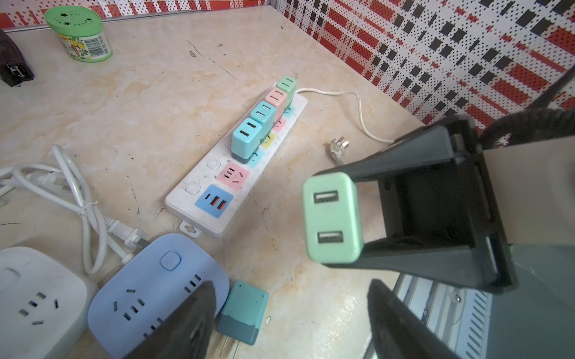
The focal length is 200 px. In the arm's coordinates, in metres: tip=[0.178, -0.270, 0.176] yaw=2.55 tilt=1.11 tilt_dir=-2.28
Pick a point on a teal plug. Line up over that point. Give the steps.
Teal plug: at (334, 233)
Going straight down, the gripper lands at: (256, 317)
Gap right in the picture ≈ 0.016 m
Gap up in the picture ≈ 0.021 m
Picture right, in the arm's axes = (cos(yaw), sin(yaw)) = (cos(2.55), sin(2.55)) = (-0.830, 0.558)
Picture up, in the arm's axes = (-sin(yaw), cos(yaw)) = (-0.558, -0.830)
Move = gap right × picture right + gap up × picture up = 0.016 × (-0.830, 0.558) + 0.021 × (-0.558, -0.830) = (-0.025, -0.009) m
Target = tip + move = (0.178, -0.270) + (-0.025, -0.009) = (0.153, -0.279) m
Distance to move = √((-0.025)² + (-0.009)²) = 0.027 m
Lined up before the move (within 0.02 m)? 0.027 ≥ 0.02, so no
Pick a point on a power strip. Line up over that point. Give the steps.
Power strip: at (206, 199)
Going straight down, the gripper lands at: (256, 317)
Gap right in the picture ≈ -0.074 m
Gap up in the picture ≈ 0.113 m
Picture right, in the arm's axes = (cos(yaw), sin(yaw)) = (cos(2.55), sin(2.55)) = (-0.830, 0.558)
Picture up, in the arm's axes = (-sin(yaw), cos(yaw)) = (-0.558, -0.830)
Move = gap right × picture right + gap up × picture up = -0.074 × (-0.830, 0.558) + 0.113 × (-0.558, -0.830) = (-0.002, -0.135) m
Target = tip + move = (0.178, -0.270) + (-0.002, -0.135) = (0.176, -0.405) m
Distance to move = √((-0.002)² + (-0.135)²) = 0.135 m
Lined up before the move (within 0.02 m)? 0.135 ≥ 0.02, so no
